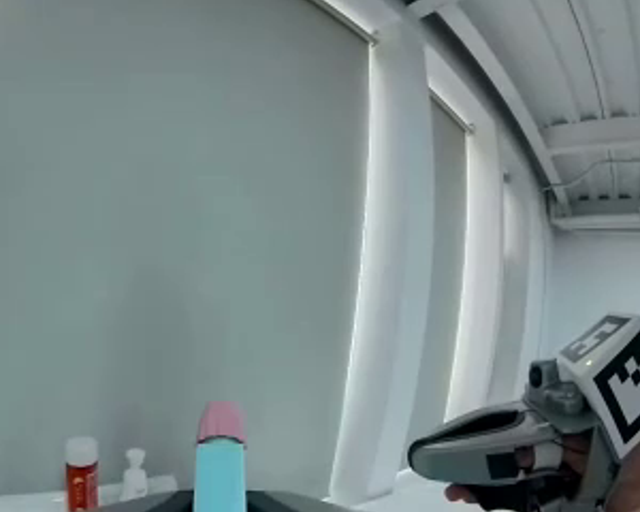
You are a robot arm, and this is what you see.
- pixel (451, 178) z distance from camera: 1990 millimetres
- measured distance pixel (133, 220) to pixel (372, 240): 916 millimetres
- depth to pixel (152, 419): 692 millimetres
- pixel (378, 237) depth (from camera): 1337 millimetres
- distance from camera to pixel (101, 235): 658 millimetres
